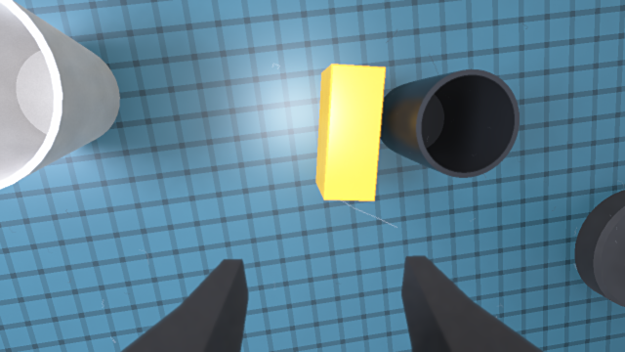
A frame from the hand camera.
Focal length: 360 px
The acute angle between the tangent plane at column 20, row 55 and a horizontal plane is 81°.
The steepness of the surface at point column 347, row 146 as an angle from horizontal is 0°.
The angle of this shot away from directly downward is 12°.
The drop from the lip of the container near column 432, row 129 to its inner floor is 74 millimeters.
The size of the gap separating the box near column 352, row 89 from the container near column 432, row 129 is 9 millimeters.
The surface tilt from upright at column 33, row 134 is 10°.
